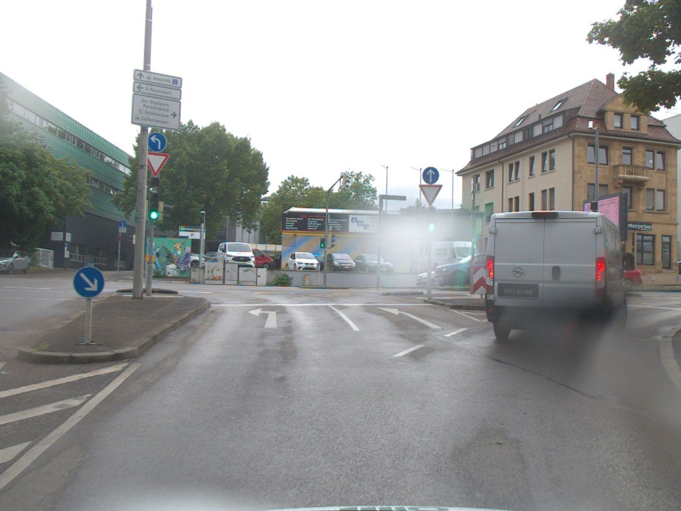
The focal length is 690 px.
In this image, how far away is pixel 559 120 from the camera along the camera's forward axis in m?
57.3

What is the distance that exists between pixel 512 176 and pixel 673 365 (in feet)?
192

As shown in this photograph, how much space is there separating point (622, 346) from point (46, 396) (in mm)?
8894

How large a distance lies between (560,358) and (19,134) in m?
48.4

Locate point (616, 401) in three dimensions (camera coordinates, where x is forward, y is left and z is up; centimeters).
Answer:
(715, -290, -146)

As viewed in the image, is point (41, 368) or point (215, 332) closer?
point (41, 368)

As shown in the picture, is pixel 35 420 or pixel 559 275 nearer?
pixel 35 420

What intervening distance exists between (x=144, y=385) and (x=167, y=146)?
607 inches

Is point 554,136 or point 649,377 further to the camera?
point 554,136

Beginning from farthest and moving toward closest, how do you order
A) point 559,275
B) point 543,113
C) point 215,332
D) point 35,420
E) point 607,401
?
point 543,113 > point 215,332 > point 559,275 > point 607,401 > point 35,420

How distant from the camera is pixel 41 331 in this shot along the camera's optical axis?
11.8 metres

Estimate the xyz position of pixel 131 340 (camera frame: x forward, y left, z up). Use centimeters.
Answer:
(979, 295, -114)

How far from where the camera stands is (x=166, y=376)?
7895 mm

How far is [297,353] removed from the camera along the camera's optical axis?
9.69 metres

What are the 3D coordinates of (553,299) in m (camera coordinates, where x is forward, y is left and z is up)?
(11.13, -3.47, -0.69)

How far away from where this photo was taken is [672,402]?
702cm

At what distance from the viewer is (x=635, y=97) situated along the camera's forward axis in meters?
14.5

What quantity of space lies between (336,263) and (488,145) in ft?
93.8

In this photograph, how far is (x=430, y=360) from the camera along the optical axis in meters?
9.50

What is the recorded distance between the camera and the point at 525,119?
2696 inches

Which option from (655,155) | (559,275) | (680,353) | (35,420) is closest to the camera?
(35,420)

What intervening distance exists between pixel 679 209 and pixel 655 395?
68823 millimetres

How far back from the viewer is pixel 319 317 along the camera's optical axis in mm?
15147
